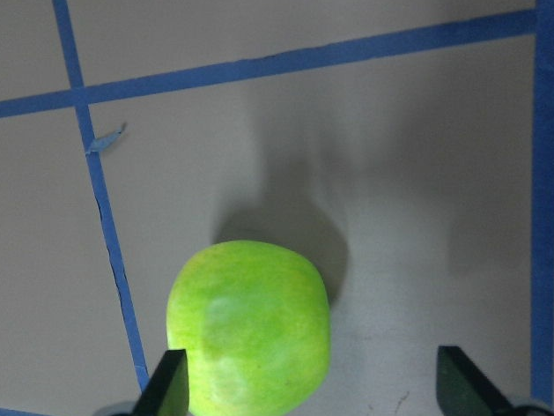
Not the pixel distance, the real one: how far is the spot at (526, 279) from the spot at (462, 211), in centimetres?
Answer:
4.6 cm
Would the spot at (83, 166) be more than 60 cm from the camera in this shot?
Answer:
No
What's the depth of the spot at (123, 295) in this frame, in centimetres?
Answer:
27.7 cm
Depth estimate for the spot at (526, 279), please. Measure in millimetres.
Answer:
200 mm
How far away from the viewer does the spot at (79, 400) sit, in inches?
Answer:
12.7 in
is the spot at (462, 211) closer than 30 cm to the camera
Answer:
Yes
